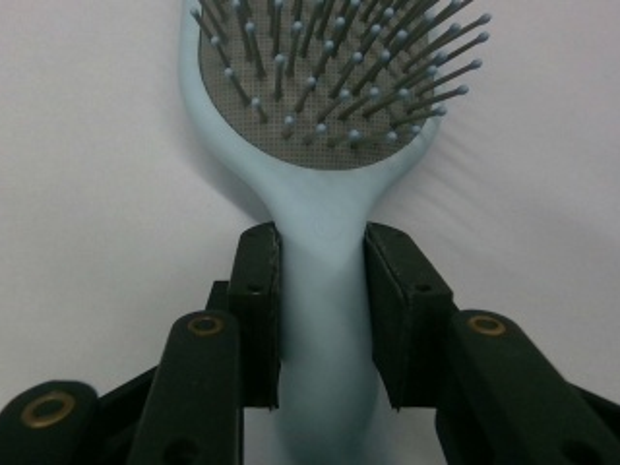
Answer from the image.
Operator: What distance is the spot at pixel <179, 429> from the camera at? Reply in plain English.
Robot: The estimated depth of the spot at pixel <179, 429> from the camera is 1.8 inches.
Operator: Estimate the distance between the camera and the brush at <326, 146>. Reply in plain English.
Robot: The camera sees the brush at <326, 146> at a depth of 3.5 inches.
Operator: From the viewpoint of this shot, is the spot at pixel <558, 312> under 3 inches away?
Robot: No
